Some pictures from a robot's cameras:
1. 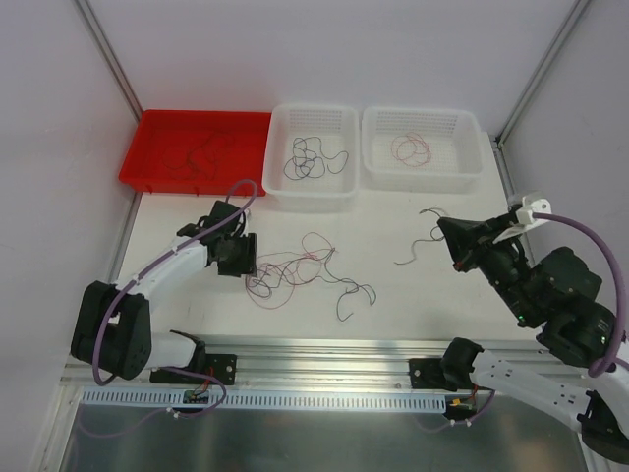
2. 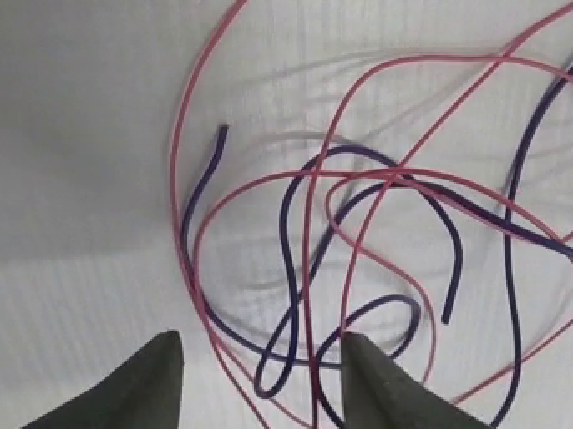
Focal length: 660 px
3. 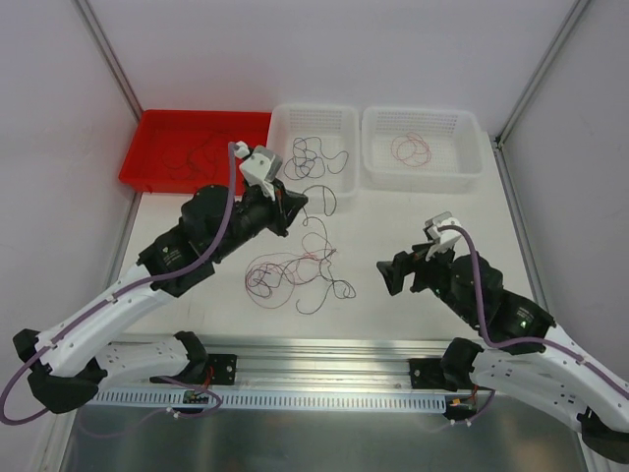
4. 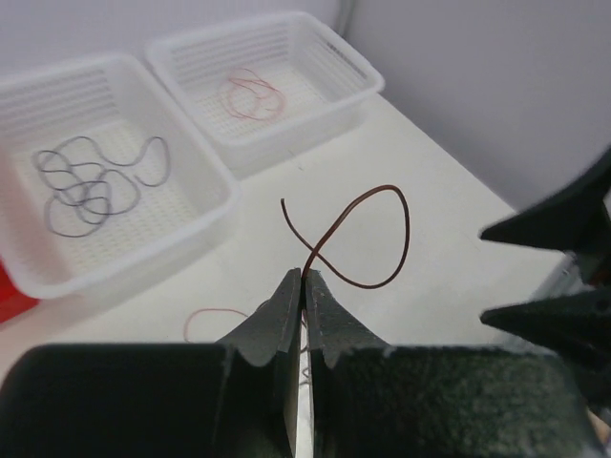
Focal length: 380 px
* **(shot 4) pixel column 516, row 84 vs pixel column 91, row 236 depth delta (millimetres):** 124
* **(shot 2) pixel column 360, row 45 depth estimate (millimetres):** 162
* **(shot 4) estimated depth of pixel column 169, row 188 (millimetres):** 590
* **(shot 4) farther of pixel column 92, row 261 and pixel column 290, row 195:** pixel column 290, row 195
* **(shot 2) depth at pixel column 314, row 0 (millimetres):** 154
